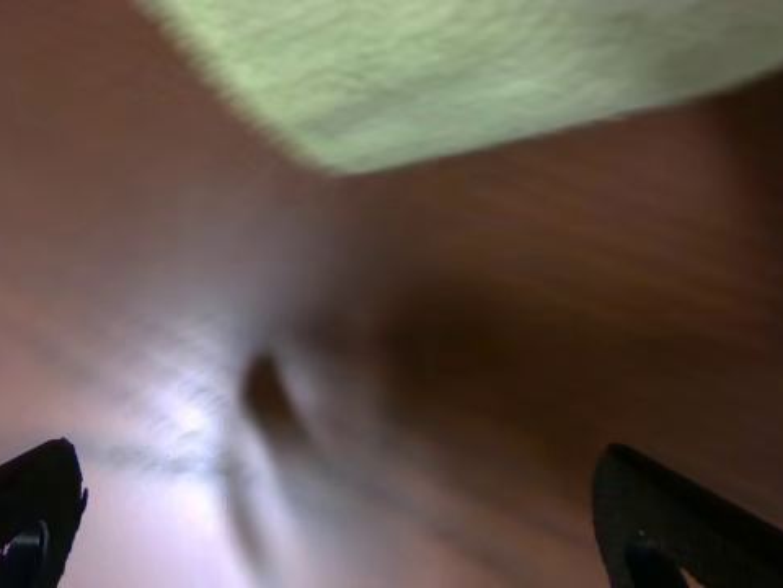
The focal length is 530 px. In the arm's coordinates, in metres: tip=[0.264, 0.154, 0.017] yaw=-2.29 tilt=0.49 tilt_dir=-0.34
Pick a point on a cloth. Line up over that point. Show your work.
Cloth: pixel (379, 82)
Where the gripper would land: (354, 443)
Offset right in the picture ≈ 0.006 m
Offset up in the picture ≈ 0.084 m
Picture right, in the arm's axes = (cos(yaw), sin(yaw)) = (cos(-2.29), sin(-2.29)) = (-0.659, -0.752)
Picture up, in the arm's axes = (-sin(yaw), cos(yaw)) = (0.752, -0.659)
Move = offset right · picture right + offset up · picture up = 0.006 · (-0.659, -0.752) + 0.084 · (0.752, -0.659) = (0.059, -0.060) m
Goal = tip + move = (0.264, 0.154) + (0.059, -0.060) = (0.323, 0.094) m
Length of the move = √(0.059² + (-0.060)²) = 0.084 m
Lined up before the move (within 0.02 m)? 0.084 ≥ 0.02, so no
